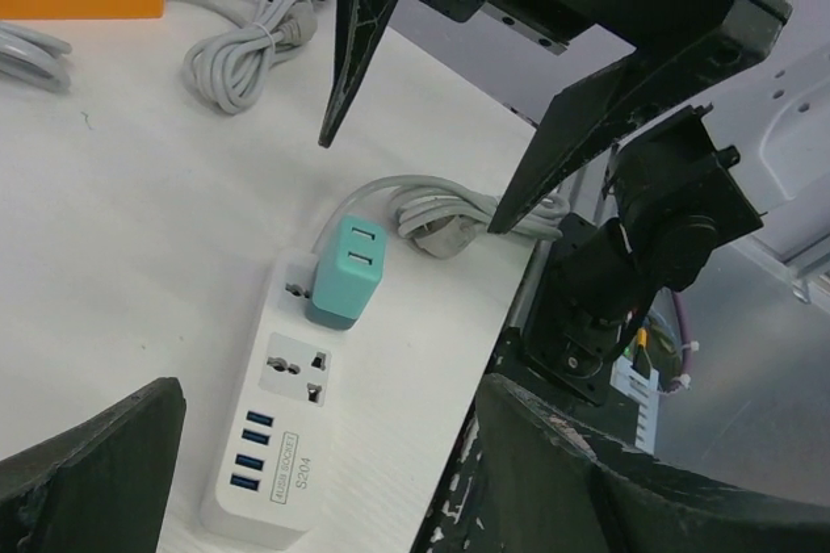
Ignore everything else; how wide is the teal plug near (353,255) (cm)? Approximately 3.2 centimetres.
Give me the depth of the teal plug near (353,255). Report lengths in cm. About 27.8 centimetres.
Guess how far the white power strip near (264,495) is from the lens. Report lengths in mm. I'd estimate 244 millimetres.
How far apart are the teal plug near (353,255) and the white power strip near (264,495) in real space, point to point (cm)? roughly 11.9 centimetres
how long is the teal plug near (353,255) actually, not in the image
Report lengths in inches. Estimated 2.3 inches.
